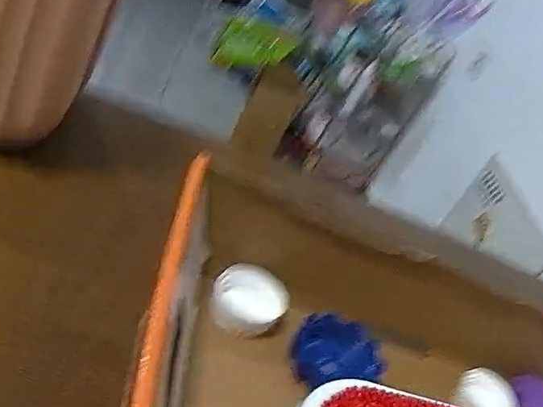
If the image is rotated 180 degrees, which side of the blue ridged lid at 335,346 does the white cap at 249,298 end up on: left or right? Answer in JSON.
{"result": "right"}
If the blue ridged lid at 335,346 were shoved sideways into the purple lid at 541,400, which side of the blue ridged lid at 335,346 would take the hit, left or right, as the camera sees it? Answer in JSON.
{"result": "right"}
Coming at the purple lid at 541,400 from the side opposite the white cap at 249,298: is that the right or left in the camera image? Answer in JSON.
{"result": "right"}
